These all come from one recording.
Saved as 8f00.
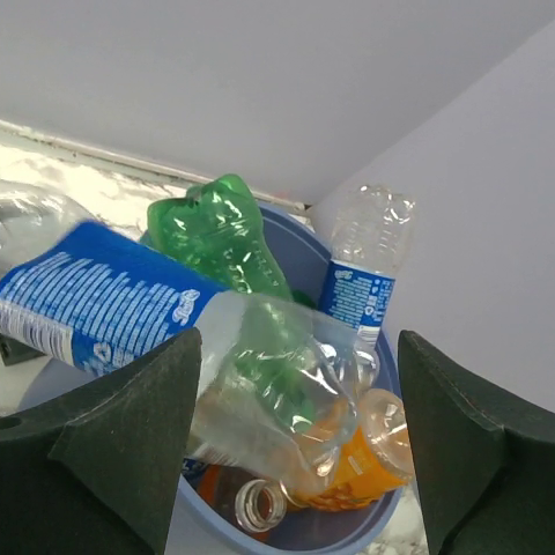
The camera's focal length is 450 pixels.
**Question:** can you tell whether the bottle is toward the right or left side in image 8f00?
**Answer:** right

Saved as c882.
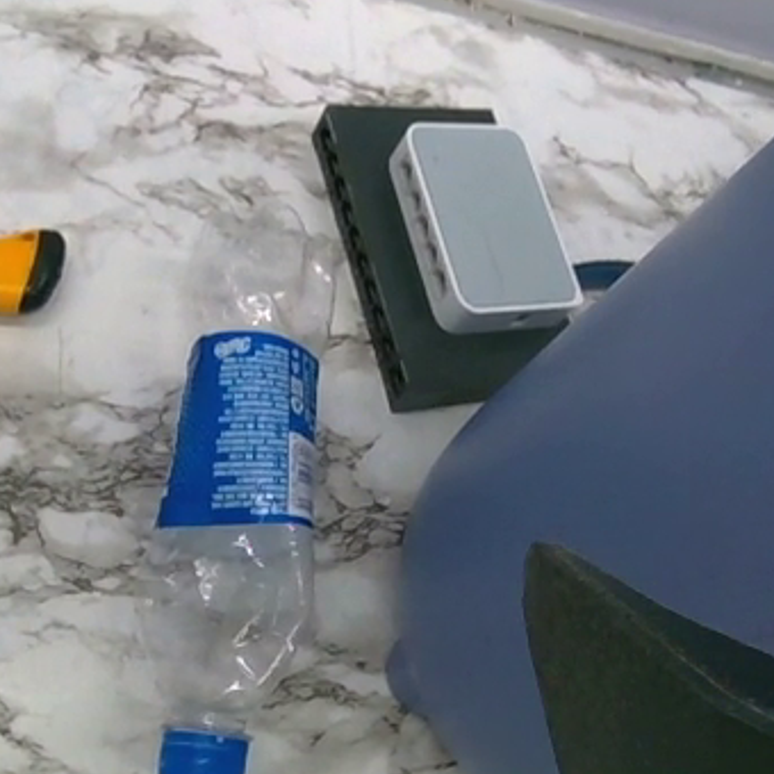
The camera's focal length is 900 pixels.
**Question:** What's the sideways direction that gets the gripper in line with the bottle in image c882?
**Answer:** left

